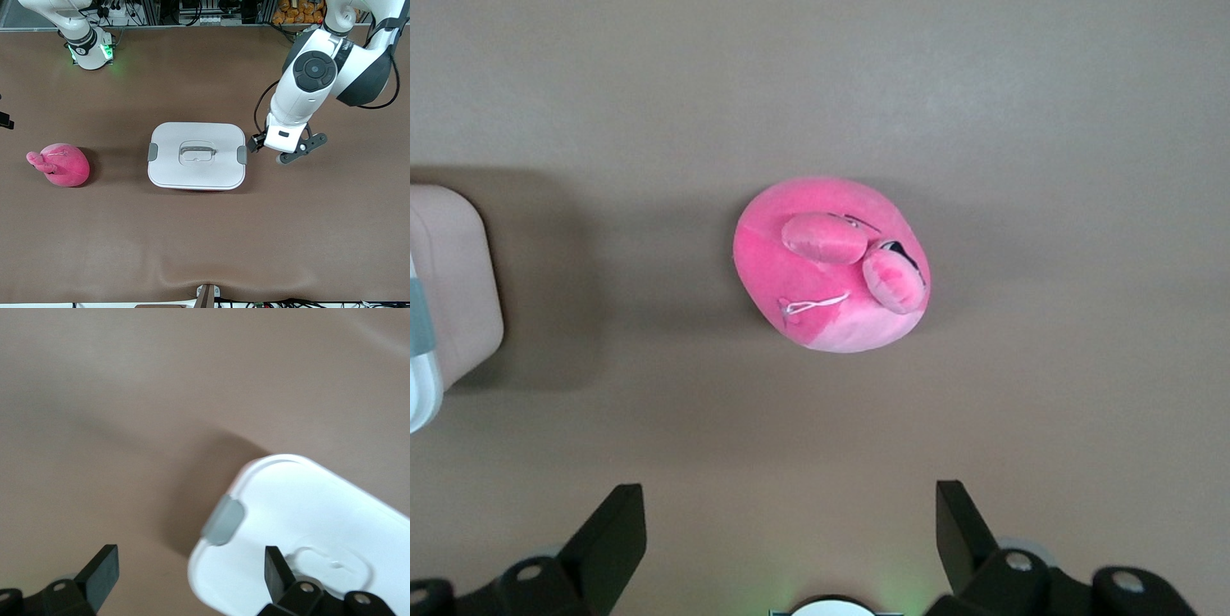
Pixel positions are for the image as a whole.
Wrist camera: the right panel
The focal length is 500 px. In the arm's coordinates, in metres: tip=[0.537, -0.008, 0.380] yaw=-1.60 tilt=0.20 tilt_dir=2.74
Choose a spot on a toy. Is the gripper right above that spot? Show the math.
Toy: pixel (832, 263)
Going straight down, the gripper lands at: (827, 299)
Gap right in the picture ~ 0.005 m
Gap up in the picture ~ 0.033 m
Picture right, in the arm's axes = (cos(yaw), sin(yaw)) = (cos(-1.60), sin(-1.60)) = (-0.029, -1.000)
Picture up, in the arm's axes = (-sin(yaw), cos(yaw)) = (1.000, -0.029)
Move = gap right * picture right + gap up * picture up = 0.005 * (-0.029, -1.000) + 0.033 * (1.000, -0.029) = (0.033, -0.006) m
Target = tip + move = (0.537, -0.008) + (0.033, -0.006) = (0.570, -0.014) m
Length of the move = sqrt(0.033**2 + (-0.006)**2) = 0.034 m
Lined up (within 0.02 m)? 0.034 >= 0.02, so no
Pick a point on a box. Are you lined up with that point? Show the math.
Box: pixel (452, 302)
Going straight down, the gripper lands at: (827, 299)
Gap right in the picture ~ -0.331 m
Gap up in the picture ~ -0.010 m
Picture right, in the arm's axes = (cos(yaw), sin(yaw)) = (cos(-1.60), sin(-1.60)) = (-0.029, -1.000)
Picture up, in the arm's axes = (-sin(yaw), cos(yaw)) = (1.000, -0.029)
Move = gap right * picture right + gap up * picture up = -0.331 * (-0.029, -1.000) + (-0.010) * (1.000, -0.029) = (0.000, 0.331) m
Target = tip + move = (0.537, -0.008) + (0.000, 0.331) = (0.537, 0.323) m
Length of the move = sqrt(0.000**2 + 0.331**2) = 0.331 m
Lined up (within 0.02 m)? 0.331 >= 0.02, so no
